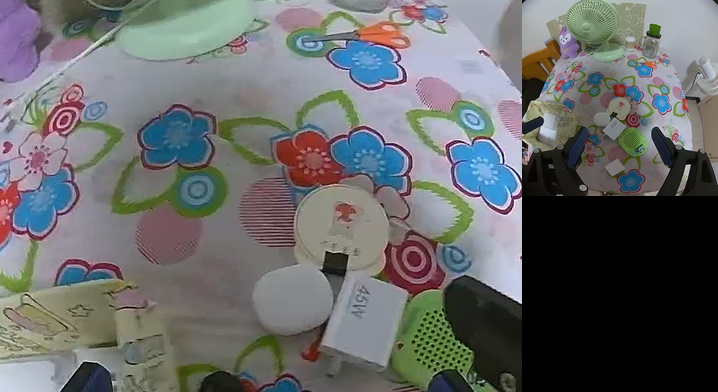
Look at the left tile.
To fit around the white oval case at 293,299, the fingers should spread 5.6 cm.
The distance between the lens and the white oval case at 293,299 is 27.7 cm.
